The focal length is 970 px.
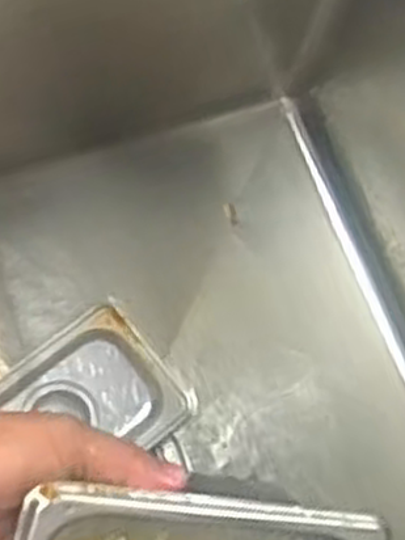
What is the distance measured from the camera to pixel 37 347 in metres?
0.747

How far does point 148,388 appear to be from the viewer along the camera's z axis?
76.0 cm

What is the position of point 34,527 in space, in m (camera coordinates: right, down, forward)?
(-0.069, 0.104, 0.412)

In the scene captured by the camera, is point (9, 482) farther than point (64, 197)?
No

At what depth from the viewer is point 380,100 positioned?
30.43 inches

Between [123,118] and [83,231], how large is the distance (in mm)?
100

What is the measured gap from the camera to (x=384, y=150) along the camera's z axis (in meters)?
0.782

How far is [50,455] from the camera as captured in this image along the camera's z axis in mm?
439

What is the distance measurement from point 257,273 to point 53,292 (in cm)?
18.3

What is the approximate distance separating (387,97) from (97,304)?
0.926 feet

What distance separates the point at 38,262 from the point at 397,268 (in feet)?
0.918

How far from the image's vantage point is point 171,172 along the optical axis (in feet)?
2.689

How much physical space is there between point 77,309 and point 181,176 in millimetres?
148

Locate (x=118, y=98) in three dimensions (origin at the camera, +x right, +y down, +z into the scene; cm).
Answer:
(-6.8, -13.8, 77.1)

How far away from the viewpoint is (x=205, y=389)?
2.465ft

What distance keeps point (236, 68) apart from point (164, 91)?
61 millimetres

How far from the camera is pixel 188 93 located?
781 mm

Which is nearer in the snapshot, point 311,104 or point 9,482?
point 9,482

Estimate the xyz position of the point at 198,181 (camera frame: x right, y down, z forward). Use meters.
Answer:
(-0.003, -0.076, 0.828)

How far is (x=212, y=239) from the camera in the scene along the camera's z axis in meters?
0.837
